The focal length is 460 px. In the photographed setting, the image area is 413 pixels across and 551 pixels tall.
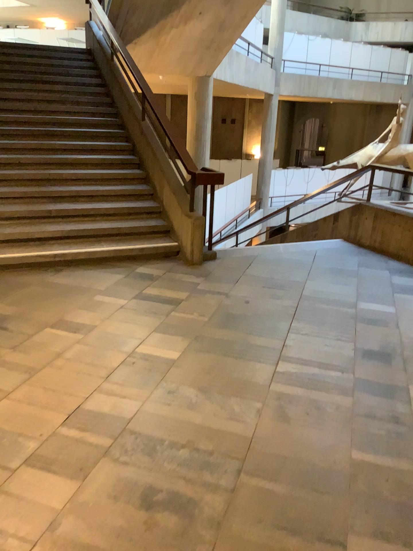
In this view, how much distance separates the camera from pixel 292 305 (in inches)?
150

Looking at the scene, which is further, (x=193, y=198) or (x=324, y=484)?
(x=193, y=198)

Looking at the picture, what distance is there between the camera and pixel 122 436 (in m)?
2.18

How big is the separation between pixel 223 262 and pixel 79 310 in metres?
1.71

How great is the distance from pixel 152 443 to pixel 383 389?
1374 millimetres

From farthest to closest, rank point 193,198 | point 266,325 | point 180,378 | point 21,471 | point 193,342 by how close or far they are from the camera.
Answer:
point 193,198, point 266,325, point 193,342, point 180,378, point 21,471

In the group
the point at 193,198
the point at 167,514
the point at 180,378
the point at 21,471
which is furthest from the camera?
the point at 193,198

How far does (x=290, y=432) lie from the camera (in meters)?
2.26

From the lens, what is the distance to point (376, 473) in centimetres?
202

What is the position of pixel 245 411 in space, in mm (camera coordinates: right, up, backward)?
(208, -745, -2412)

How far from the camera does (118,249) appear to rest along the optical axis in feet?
15.3

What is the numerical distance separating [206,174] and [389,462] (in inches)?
123

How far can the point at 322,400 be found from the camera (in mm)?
2531

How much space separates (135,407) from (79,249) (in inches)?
97.1

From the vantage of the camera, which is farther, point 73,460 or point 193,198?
point 193,198

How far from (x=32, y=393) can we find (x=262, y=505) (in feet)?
4.45

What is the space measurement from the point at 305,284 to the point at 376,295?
2.07 ft

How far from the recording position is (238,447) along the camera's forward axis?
2143 mm

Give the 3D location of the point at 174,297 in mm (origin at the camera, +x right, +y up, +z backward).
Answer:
(-264, -232, -3857)

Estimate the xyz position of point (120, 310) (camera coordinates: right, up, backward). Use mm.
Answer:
(-663, -315, -3568)

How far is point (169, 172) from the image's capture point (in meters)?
4.90

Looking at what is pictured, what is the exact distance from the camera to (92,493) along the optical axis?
1.85 meters

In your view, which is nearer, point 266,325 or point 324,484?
point 324,484
